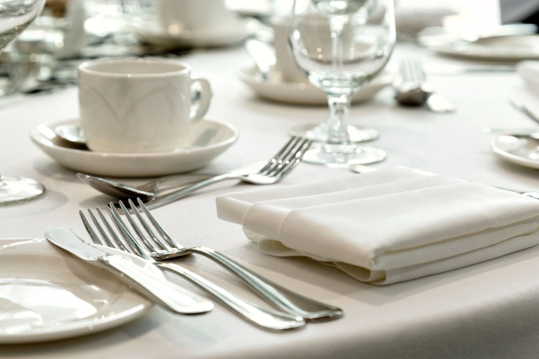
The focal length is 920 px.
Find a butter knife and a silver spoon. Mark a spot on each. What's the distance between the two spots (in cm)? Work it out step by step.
Butter knife: pixel (130, 273), depth ≈ 47.8 cm
Silver spoon: pixel (156, 183), depth ≈ 66.8 cm
Gap across the image ≈ 4.7 cm
Depth gap = 66.8 − 47.8 = 19.0 cm
Total distance = √(gap across the image² + depth gap²) = √(4.7² + 19.0²) = 19.6 cm
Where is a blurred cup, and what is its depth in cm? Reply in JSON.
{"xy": [138, 104], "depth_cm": 70.8}
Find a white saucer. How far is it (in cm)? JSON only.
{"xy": [138, 164], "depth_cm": 68.8}
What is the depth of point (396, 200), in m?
0.56
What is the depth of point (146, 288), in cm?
46.8
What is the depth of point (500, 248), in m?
0.55
